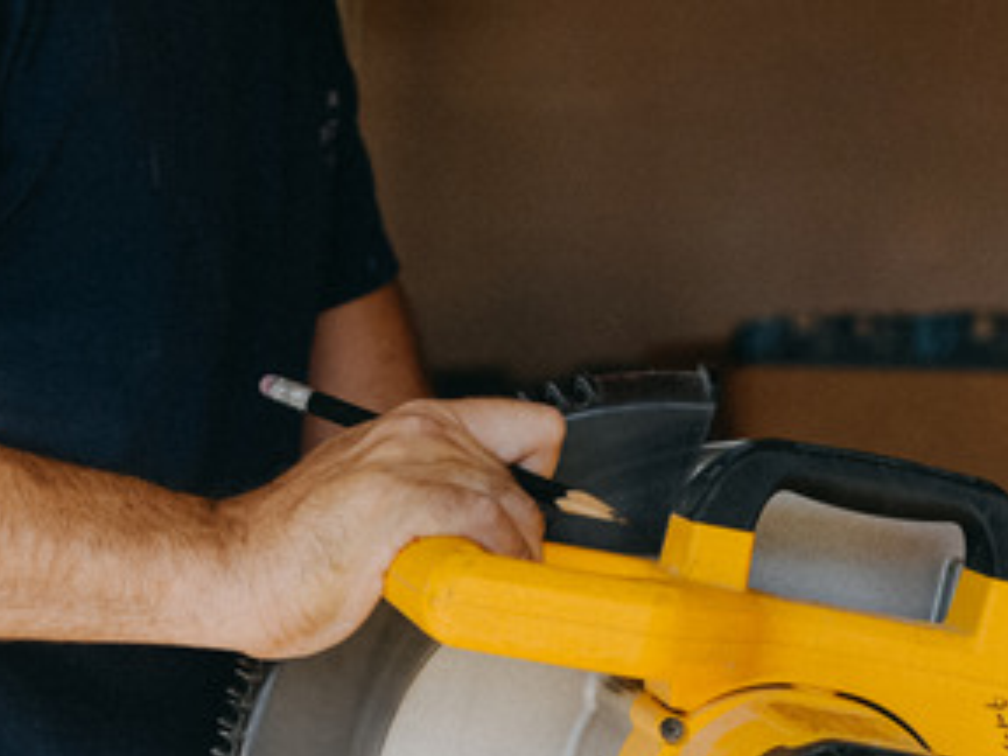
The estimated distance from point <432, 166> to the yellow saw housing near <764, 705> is 6 ft.
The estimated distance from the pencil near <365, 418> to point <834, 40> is 6 ft.
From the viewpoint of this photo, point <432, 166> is 9 ft away.
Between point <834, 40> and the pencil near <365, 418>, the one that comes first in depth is the pencil near <365, 418>.
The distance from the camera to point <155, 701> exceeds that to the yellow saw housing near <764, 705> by 1 ft.
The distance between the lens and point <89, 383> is 4 ft.
